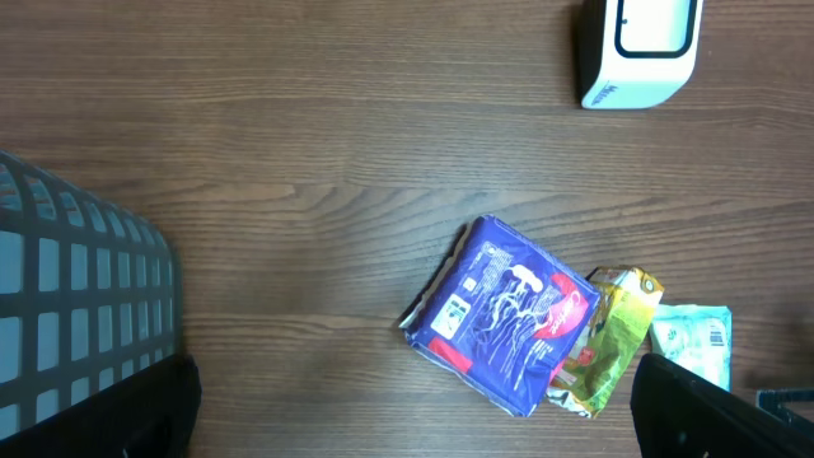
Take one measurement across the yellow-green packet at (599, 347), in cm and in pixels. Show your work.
Real size ≈ 13.6 cm
Edge pixels: (573, 412), (633, 267)
Apparent size = sqrt((633 - 573)^2 + (412 - 267)^2) = 157 px
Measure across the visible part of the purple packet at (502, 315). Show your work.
Real size ≈ 12.6 cm
Edge pixels: (461, 376), (545, 252)
Apparent size = sqrt((545 - 461)^2 + (376 - 252)^2) = 150 px
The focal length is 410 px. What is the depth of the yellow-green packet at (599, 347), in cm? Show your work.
Depth = focal length * real size / apparent size = 410 * 13.6 / 157 = 35.5 cm
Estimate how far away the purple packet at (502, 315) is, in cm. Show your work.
Depth = focal length * real size / apparent size = 410 * 12.6 / 150 = 34.4 cm
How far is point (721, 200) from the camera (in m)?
0.43
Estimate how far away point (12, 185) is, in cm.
18.7
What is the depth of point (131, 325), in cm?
27.3
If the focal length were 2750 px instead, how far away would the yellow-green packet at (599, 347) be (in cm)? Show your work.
Depth = focal length * real size / apparent size = 2750 * 13.6 / 157 = 238.2 cm
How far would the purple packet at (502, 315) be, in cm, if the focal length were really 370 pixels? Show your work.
Depth = focal length * real size / apparent size = 370 * 12.6 / 150 = 31.1 cm
